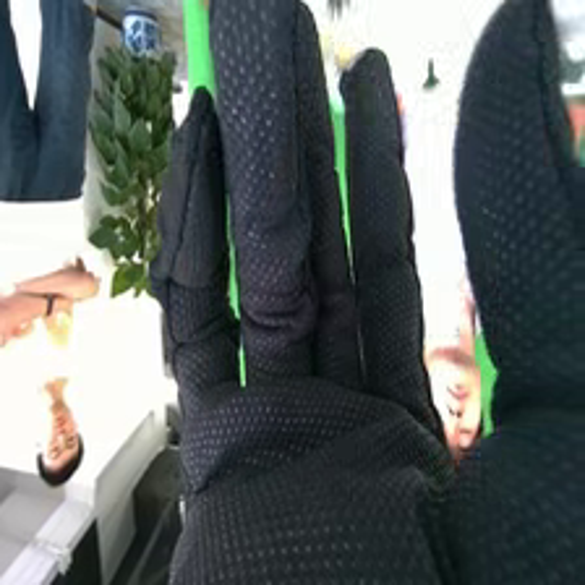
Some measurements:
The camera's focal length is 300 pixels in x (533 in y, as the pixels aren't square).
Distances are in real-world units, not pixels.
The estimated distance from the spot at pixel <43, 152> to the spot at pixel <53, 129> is 0.05 m.
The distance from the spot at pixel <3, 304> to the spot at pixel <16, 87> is 0.36 m.
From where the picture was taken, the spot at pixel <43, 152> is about 0.88 m away.
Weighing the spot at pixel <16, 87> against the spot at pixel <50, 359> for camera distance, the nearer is the spot at pixel <16, 87>.
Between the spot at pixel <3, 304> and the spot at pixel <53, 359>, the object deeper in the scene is the spot at pixel <53, 359>.
